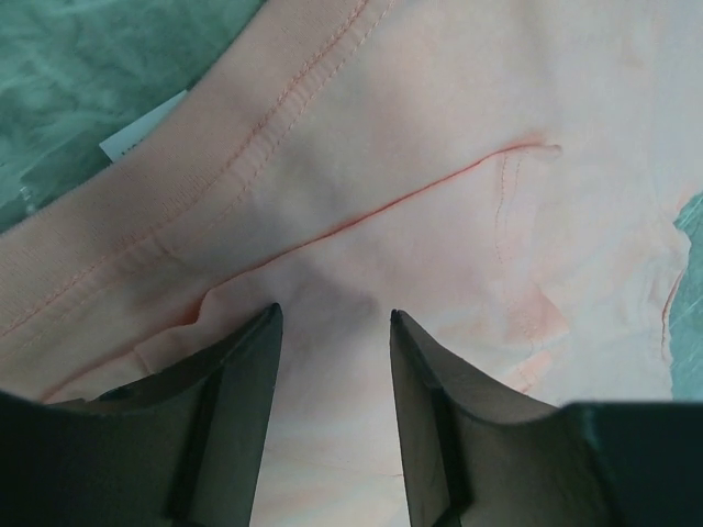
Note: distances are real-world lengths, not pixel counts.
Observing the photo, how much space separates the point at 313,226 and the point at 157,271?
0.051m

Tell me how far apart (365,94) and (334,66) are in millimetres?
14

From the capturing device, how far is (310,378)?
17.6cm

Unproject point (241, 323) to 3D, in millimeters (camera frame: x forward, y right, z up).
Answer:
(140, -35, -19)

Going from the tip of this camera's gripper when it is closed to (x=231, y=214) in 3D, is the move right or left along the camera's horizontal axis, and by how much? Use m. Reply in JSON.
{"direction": "left", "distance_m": 0.029}

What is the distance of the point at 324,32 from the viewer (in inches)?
4.72

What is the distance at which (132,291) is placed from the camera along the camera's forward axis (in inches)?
4.70

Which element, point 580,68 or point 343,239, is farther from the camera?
point 580,68

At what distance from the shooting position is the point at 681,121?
25.8 cm

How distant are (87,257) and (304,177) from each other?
0.064 m

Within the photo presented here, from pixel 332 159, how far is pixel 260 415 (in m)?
0.081

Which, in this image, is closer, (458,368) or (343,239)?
(458,368)

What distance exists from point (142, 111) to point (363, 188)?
0.072 meters

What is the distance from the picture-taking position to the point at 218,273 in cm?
13.3

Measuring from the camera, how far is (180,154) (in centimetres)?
11.3

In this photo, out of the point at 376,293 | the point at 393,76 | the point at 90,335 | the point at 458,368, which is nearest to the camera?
the point at 458,368

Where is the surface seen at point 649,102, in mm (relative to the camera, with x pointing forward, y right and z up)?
(229, 162, 88)

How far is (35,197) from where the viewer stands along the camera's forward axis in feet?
0.329

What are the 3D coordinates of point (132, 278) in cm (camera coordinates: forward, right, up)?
(11.8, -6.0, -0.3)

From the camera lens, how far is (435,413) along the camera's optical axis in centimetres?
7.1

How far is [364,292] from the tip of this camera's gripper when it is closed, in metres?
0.026

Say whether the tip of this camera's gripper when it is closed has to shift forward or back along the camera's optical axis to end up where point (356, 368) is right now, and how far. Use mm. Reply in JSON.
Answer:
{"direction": "forward", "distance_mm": 40}

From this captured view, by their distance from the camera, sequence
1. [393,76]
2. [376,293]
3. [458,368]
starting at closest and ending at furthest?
[458,368] < [393,76] < [376,293]

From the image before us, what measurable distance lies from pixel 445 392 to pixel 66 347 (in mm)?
102

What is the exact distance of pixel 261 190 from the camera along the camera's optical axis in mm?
128

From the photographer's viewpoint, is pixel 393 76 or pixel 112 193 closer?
pixel 112 193

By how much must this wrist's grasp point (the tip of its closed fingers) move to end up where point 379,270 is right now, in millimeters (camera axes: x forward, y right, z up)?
(21, 18, 16)
